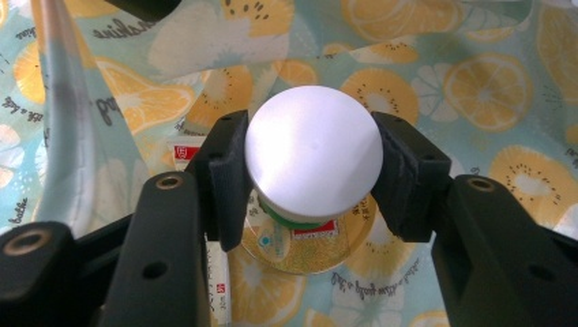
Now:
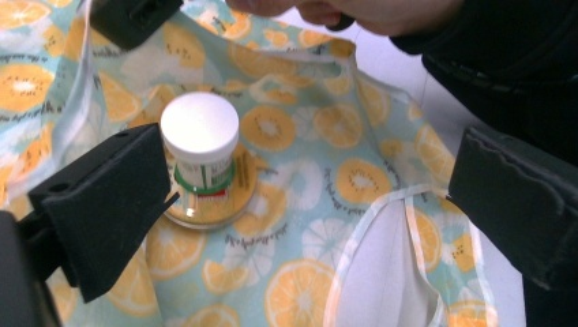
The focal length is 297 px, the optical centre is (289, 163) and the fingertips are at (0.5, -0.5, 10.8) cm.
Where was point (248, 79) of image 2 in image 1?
[364, 42]
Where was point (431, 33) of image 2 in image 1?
out of view
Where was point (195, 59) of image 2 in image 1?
[276, 18]
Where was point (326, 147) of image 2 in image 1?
[469, 131]
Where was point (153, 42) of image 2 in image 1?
[200, 0]
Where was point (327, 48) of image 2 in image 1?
out of view
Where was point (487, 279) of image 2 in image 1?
out of view
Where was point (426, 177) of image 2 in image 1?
out of view
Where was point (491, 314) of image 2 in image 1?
out of view
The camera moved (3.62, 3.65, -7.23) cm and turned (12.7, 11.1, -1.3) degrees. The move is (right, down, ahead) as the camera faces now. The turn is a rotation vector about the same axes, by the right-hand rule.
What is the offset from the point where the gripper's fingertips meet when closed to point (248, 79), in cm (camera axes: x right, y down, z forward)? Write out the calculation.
Same point in image 1: (364, 42)
Lens distortion: small
Corrected for the turn = (364, 42) rotated by (-12.7, -11.1, 1.3) degrees = (304, 117)
Disparity in x = 304 − 248 = 56 px
Pixels from centre = 304 − 289 = 15 px
Depth = (focal length × move right − pixels from centre × move ahead) / disparity = (297 × 3.62 − 15 × (-7.23)) / 56 = (1075.14 − (-108.45)) / 56 = 1183.59 / 56 = 21.1 cm
Right of the camera = (x − centre x) × depth / focal length = (248 − 289) × 21.1 / 297 = -2.9 cm
Down from the camera = (y − centre y) × depth / focal length = (79 − 163) × 21.1 / 297 = -6.0 cm
Offset = (right, down, depth) − fingertips = (-2.9, -6.0, 21.1) − (0.5, -0.5, 10.8) = (-3.4, -5.5, 10.3) cm
Would the fingertips close on that exact spot? no
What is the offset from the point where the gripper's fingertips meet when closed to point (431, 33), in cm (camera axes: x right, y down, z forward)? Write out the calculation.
Same point in image 1: out of view, so can't triangulate
Depth by eye ≈ 19.0 cm
Right of the camera = (x − centre x) × depth / focal length = (431 − 289) × 19.0 / 297 = 9.1 cm
Down from the camera = (y − centre y) × depth / focal length = (33 − 163) × 19.0 / 297 = -8.3 cm
Offset = (right, down, depth) − fingertips = (9.1, -8.3, 19.0) − (0.5, -0.5, 10.8) = (8.6, -7.8, 8.2) cm
Would the fingertips close on that exact spot? no
